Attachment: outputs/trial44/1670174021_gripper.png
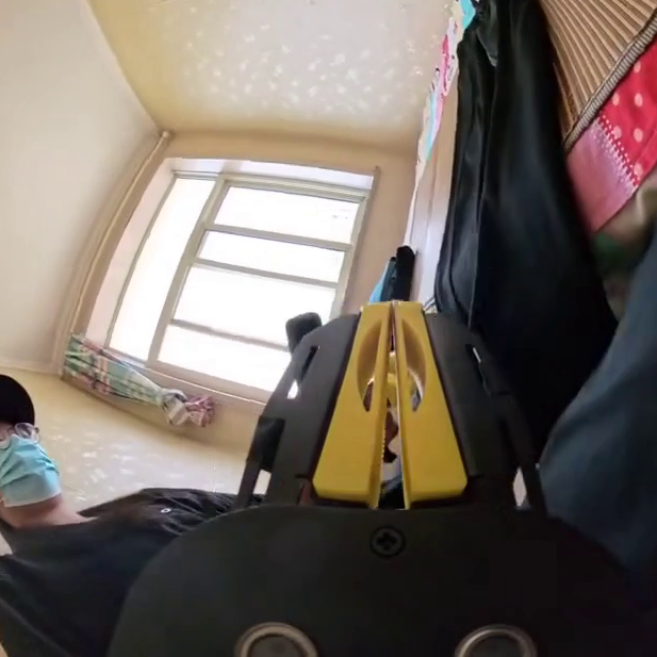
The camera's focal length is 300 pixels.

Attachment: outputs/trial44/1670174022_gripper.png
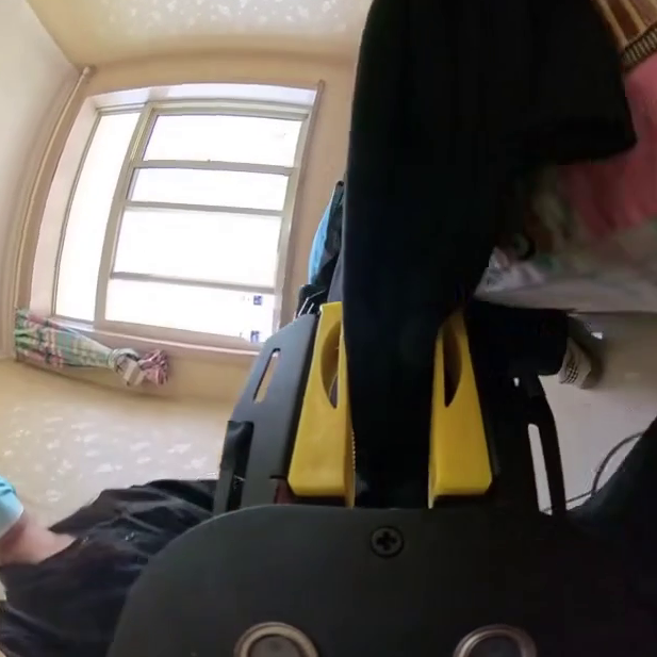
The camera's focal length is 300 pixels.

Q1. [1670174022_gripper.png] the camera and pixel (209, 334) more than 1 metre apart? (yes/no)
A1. Yes.

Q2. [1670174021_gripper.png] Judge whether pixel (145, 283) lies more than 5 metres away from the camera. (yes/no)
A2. No.

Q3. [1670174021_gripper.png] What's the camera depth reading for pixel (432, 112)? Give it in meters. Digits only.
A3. 1.17

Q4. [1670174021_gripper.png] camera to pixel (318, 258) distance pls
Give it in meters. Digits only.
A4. 2.18

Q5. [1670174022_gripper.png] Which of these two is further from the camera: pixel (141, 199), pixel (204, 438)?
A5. pixel (141, 199)

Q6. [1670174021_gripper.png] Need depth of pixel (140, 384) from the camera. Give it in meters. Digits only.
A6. 1.80

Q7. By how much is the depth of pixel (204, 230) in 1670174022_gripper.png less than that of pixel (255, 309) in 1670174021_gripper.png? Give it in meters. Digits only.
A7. 0.28

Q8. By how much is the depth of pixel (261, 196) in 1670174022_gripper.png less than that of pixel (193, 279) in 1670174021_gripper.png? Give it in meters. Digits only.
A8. 0.42

